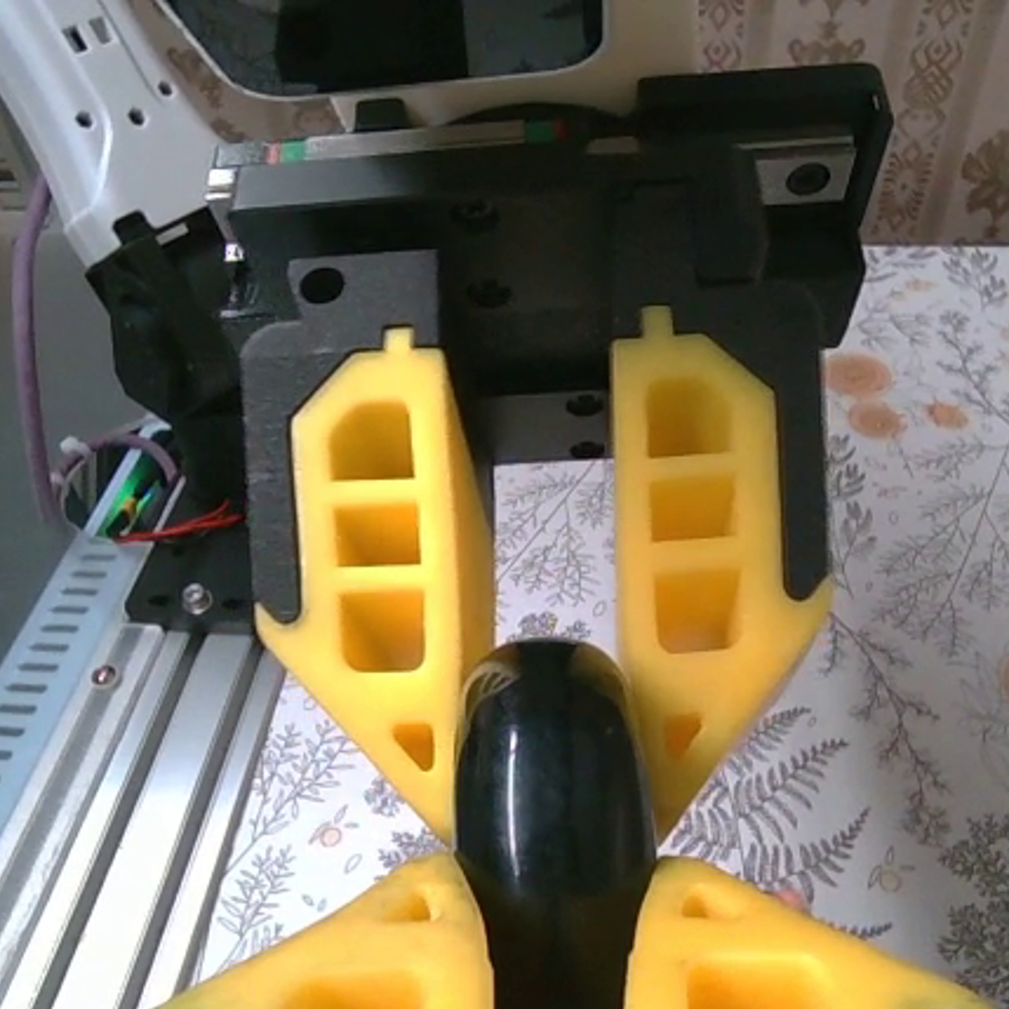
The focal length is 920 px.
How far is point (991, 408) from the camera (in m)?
0.49
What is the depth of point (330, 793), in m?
0.36
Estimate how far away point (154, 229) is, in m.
0.35
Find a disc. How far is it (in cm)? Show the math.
Position in the image: (544, 847)
Opposite edges: (466, 877), (655, 857)
Apparent span = √((655 − 466)² + (877 − 857)²) = 190 px
Physical span ≈ 1.8 cm
Depth = focal length × physical span ÷ apparent span = 920 × 1.8 ÷ 190 = 8.7 cm
